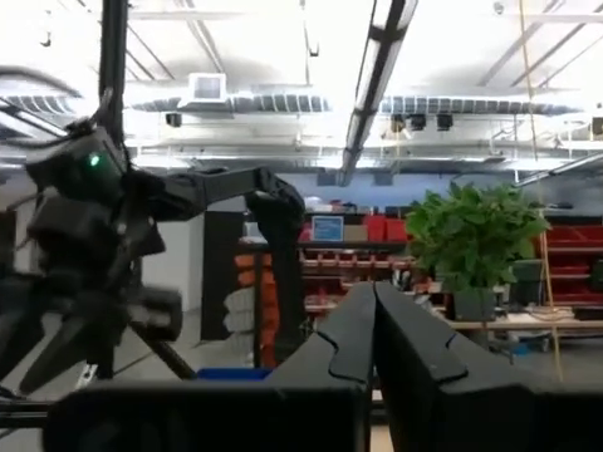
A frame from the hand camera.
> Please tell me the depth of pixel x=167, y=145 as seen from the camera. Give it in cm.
Depth: 529 cm.
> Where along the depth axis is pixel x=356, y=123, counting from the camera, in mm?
It's roughly 3777 mm from the lens.
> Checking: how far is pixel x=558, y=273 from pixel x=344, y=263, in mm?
About 3075 mm.
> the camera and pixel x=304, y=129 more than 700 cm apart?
No
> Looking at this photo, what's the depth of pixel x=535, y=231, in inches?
Roughly 24 in from the viewpoint.
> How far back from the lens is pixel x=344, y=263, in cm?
244 cm or so.
